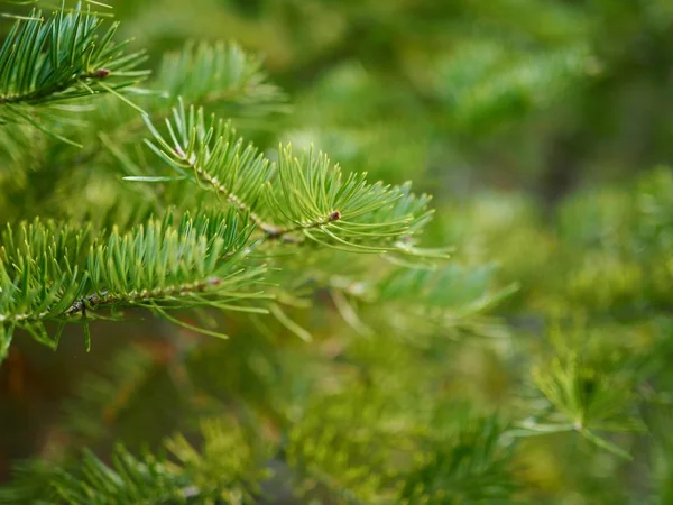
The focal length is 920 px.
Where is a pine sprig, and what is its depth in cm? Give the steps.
Pixel: (287, 189)
Endpoints: (146, 121), (415, 231)
Apparent size = √((415 - 146)² + (231 - 121)²) = 291 px
Physical size ≈ 11.0 cm
Distance from the camera = focal length · physical size / apparent size = 920 · 11.0 / 291 = 34.8 cm
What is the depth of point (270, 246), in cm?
38.2
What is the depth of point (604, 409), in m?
0.441
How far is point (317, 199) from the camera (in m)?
0.338
